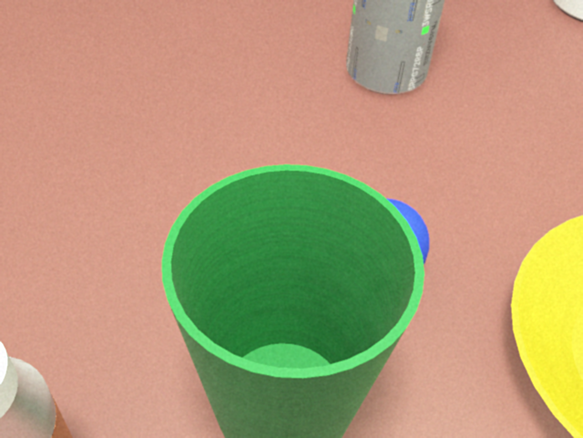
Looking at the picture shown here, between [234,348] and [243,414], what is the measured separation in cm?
6.9

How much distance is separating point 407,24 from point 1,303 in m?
0.26

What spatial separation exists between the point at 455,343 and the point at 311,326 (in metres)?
0.07

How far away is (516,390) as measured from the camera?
0.32 meters

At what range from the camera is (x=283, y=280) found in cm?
29.6

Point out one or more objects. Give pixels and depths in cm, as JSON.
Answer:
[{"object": "cup", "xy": [291, 297], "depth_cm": 30.3}]

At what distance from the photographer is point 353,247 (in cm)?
26.9

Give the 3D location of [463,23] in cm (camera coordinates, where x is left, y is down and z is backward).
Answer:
(-12.1, -13.8, -50.0)

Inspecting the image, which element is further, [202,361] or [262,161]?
[262,161]

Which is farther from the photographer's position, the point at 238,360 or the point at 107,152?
the point at 107,152

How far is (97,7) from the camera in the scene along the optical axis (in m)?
0.49

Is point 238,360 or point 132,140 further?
point 132,140

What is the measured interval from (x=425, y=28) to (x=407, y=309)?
23.8cm

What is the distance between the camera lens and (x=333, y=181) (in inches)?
10.04

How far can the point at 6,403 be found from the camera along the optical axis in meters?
0.22

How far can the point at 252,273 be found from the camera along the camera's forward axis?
288mm

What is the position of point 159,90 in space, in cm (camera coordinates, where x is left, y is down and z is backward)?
(8.2, -8.0, -44.0)

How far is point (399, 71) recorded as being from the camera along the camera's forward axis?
16.85 inches
